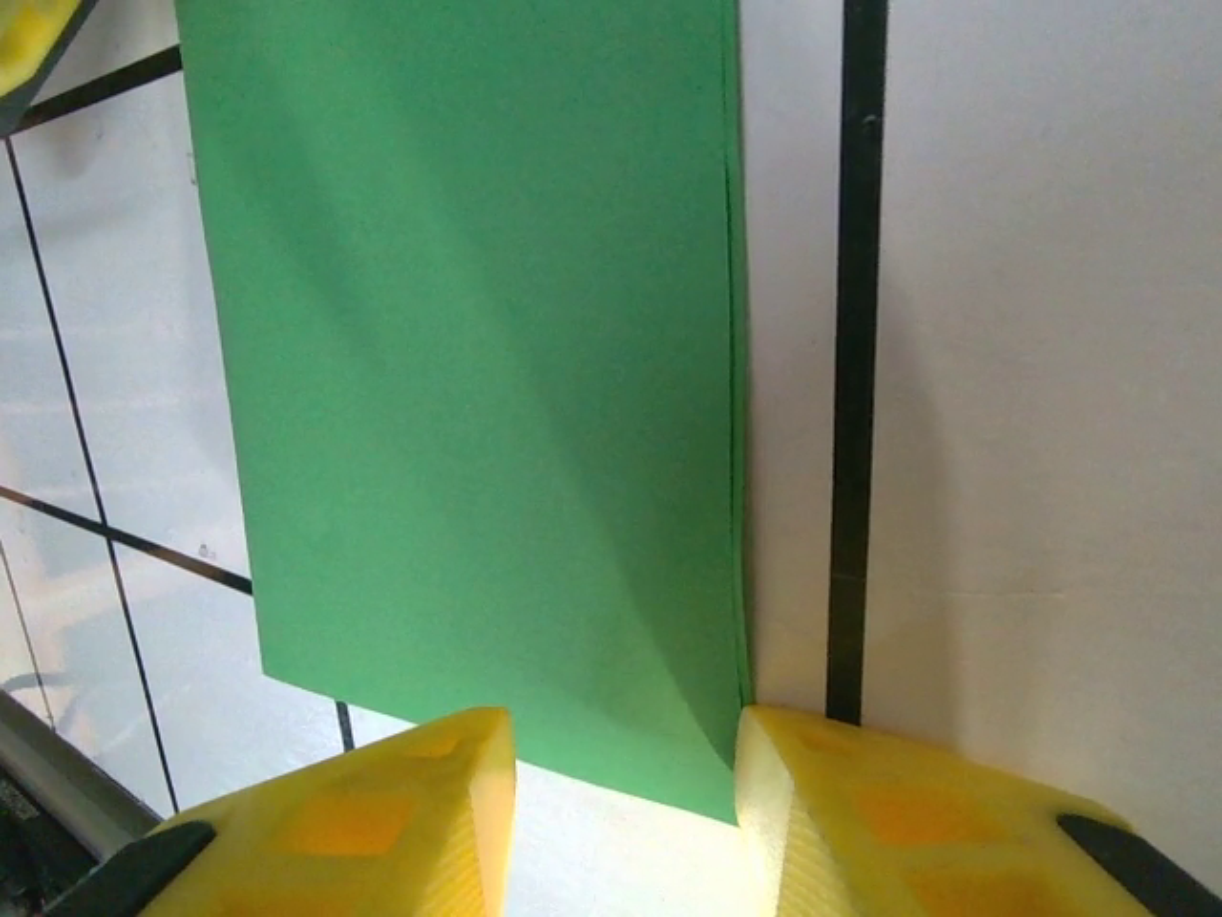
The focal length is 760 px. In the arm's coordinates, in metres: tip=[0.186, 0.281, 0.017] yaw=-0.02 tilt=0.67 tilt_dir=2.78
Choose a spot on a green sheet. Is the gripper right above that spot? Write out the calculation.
Green sheet: pixel (472, 201)
Going straight down, the gripper lands at: (662, 715)
Gap right in the picture ≈ -0.026 m
Gap up in the picture ≈ 0.065 m
Picture right, in the arm's axes = (cos(yaw), sin(yaw)) = (cos(-0.02), sin(-0.02)) = (1.000, -0.020)
Picture up, in the arm's axes = (-sin(yaw), cos(yaw)) = (0.020, 1.000)
Move = gap right × picture right + gap up × picture up = -0.026 × (1.000, -0.020) + 0.065 × (0.020, 1.000) = (-0.025, 0.066) m
Target = tip + move = (0.186, 0.281) + (-0.025, 0.066) = (0.161, 0.347) m
Distance to move = √((-0.025)² + 0.066²) = 0.071 m
Lined up (within 0.02 m)? 0.071 ≥ 0.02, so no
